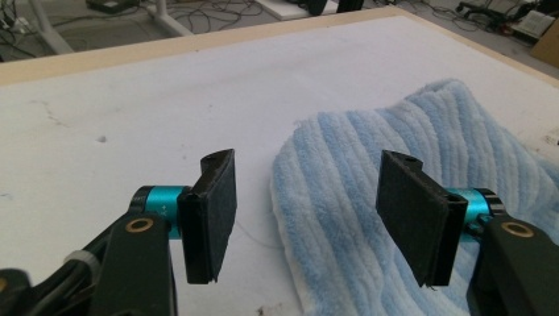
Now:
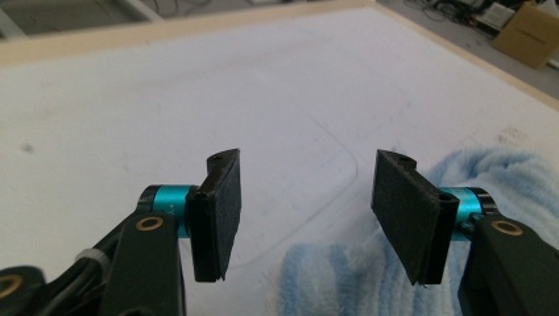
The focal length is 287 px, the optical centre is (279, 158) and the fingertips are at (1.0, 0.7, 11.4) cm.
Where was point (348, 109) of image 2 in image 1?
[384, 109]
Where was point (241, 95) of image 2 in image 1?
[282, 95]
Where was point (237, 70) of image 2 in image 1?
[277, 73]
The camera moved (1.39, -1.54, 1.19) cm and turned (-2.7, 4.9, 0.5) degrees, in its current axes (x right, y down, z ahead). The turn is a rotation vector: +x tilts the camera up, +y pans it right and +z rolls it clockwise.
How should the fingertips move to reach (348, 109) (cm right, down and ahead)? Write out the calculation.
Same point in image 1: (384, 109)
Lens distortion: small, but the shift is too small to rely on once the turn is undone
Depth ~ 27.5 cm
Right of the camera = (x - centre x) * depth / focal length = (348 - 279) * 27.5 / 287 = 6.6 cm
Down from the camera = (y - centre y) * depth / focal length = (109 - 158) * 27.5 / 287 = -4.7 cm
From the fingertips = (right, down, depth) - fingertips = (6.6, -4.7, 27.5) - (1.0, 0.7, 11.4) = (5.6, -5.4, 16.1) cm
Would the fingertips close on that exact spot? no
